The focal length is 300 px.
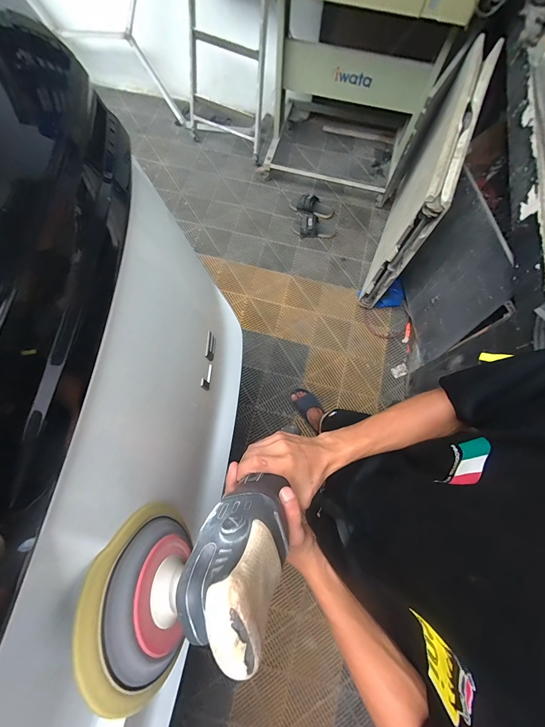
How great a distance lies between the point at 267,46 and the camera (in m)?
1.324

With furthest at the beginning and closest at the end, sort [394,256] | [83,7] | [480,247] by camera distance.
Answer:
[83,7] > [394,256] > [480,247]

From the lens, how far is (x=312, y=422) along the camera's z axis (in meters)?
1.311

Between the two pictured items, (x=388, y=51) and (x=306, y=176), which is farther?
(x=306, y=176)

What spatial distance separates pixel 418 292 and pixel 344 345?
0.441 m

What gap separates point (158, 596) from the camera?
0.840 feet

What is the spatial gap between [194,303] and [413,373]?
3.871 ft

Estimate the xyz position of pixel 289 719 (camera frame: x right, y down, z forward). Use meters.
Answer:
(0.060, 1.284, 1.066)

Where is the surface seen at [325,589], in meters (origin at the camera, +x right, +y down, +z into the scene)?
(0.065, 0.280, 0.367)

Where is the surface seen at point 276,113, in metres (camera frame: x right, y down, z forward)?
(0.020, -1.382, 1.634)

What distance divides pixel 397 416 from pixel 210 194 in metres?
1.730

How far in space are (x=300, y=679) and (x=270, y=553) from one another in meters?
1.304

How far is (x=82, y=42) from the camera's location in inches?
63.66

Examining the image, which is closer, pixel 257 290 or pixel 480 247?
pixel 480 247

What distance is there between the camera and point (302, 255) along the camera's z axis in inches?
65.72

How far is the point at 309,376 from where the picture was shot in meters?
1.479

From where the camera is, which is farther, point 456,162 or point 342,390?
point 342,390

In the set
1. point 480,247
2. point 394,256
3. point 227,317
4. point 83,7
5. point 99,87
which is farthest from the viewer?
point 99,87

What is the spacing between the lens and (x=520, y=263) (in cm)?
83.3

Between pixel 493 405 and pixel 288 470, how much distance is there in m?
0.252

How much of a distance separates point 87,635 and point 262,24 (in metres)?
1.955

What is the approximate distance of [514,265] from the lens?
85.6 centimetres

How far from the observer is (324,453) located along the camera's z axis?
1.408 ft
